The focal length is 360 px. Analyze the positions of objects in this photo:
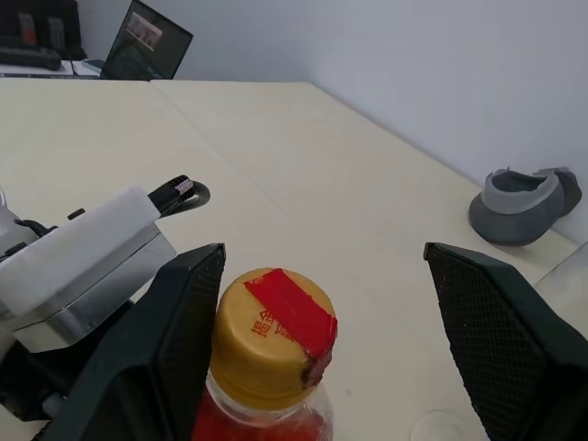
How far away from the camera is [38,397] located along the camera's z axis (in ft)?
0.423

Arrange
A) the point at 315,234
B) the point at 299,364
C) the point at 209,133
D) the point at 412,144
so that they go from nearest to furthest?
the point at 299,364 → the point at 315,234 → the point at 209,133 → the point at 412,144

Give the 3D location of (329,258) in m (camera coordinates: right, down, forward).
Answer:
(0.043, 0.041, 0.376)

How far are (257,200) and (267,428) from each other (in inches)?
13.29

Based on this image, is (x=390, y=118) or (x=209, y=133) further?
(x=390, y=118)

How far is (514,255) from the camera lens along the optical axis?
47.3cm

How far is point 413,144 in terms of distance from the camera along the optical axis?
731mm

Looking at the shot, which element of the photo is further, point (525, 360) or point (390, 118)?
point (390, 118)

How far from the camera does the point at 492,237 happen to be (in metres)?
0.469

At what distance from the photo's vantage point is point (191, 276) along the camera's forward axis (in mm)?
73

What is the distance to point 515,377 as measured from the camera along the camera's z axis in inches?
2.50

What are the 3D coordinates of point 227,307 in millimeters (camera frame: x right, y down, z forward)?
(-14, 21, 86)

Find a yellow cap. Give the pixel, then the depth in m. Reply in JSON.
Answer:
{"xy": [273, 335], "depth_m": 0.082}

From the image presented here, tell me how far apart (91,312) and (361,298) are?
27.6 centimetres

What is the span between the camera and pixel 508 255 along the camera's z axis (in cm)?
47.1

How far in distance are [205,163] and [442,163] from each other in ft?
1.520

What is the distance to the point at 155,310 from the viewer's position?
0.210 ft

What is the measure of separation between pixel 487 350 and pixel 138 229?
0.306 feet
